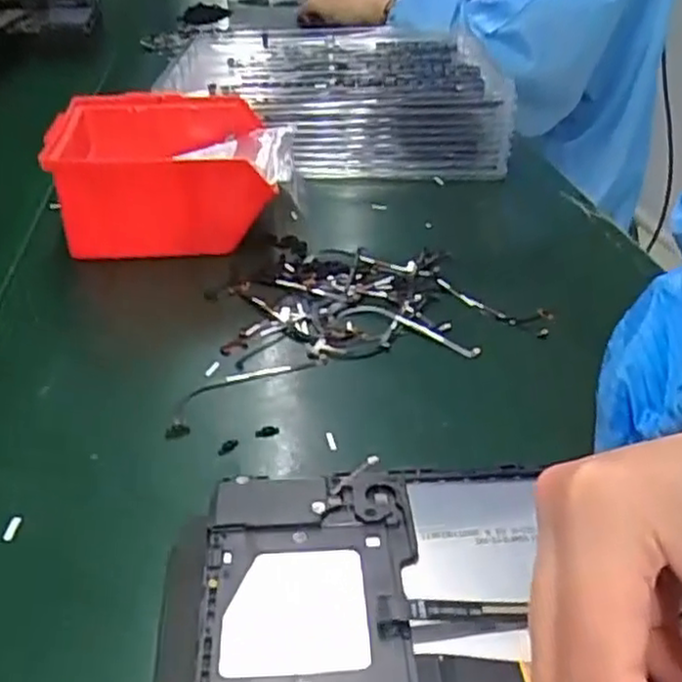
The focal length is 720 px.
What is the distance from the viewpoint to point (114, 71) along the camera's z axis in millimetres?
819

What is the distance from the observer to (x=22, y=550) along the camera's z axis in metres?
0.268

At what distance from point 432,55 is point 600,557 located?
50.8 cm

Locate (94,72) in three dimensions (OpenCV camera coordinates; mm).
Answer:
(-282, -306, 824)

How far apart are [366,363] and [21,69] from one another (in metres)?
0.677

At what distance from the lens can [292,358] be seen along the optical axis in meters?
0.367

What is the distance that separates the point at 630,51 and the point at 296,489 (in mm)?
709

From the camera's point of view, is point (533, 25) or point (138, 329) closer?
point (138, 329)

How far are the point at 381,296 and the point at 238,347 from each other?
0.296 feet

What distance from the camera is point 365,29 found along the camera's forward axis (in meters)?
0.646

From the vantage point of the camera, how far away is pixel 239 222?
0.440 metres

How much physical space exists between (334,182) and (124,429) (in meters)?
0.288

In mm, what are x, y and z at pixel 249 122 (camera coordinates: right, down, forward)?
(-64, -153, 506)

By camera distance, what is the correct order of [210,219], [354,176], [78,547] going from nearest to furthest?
1. [78,547]
2. [210,219]
3. [354,176]

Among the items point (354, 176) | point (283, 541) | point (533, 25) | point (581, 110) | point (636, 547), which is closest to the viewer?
point (636, 547)

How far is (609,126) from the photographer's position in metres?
0.810

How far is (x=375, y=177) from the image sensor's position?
21.30 inches

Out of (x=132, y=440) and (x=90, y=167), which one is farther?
(x=90, y=167)

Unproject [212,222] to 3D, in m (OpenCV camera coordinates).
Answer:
(-0.078, -0.072, 0.435)

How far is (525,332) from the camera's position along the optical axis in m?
0.381

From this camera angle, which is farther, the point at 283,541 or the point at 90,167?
the point at 90,167

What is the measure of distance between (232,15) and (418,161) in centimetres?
49.1

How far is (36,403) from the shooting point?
33.7 cm
